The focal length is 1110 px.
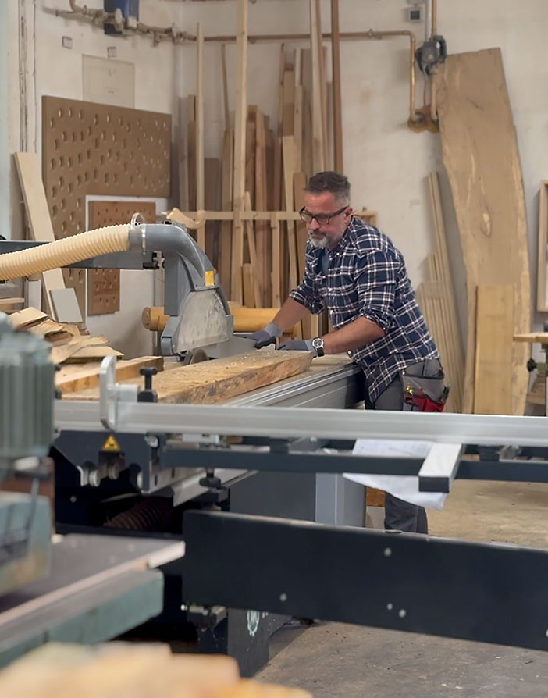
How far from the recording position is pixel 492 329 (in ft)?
21.9

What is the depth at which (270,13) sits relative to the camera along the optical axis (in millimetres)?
7141

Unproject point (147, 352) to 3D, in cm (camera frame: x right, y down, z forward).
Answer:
(-77, 2, 679)

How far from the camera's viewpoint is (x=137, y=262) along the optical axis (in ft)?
10.8

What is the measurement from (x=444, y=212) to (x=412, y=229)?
227 millimetres

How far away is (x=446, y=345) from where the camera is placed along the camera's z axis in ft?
22.6

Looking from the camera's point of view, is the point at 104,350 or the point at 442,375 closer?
the point at 104,350

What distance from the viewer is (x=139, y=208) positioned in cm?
670

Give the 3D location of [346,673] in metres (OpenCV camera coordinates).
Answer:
(0.23, 1.03, 3.53)

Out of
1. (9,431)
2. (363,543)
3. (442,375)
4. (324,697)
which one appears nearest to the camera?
(9,431)

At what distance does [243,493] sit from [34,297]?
2.66 metres

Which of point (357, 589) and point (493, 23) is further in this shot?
point (493, 23)

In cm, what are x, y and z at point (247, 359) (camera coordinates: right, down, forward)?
(-8, 3, 339)

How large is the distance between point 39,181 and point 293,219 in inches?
70.2

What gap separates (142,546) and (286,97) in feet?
19.5

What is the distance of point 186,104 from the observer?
7.13 meters

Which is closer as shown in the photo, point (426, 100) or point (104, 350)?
point (104, 350)

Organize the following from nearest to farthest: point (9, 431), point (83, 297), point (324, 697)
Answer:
1. point (9, 431)
2. point (324, 697)
3. point (83, 297)

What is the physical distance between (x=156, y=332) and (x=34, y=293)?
3.55 ft

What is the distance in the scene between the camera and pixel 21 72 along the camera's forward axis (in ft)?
18.1

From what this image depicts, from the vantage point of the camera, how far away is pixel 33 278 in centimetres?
489

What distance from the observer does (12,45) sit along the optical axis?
5.43 m

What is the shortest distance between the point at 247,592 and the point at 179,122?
16.3 feet
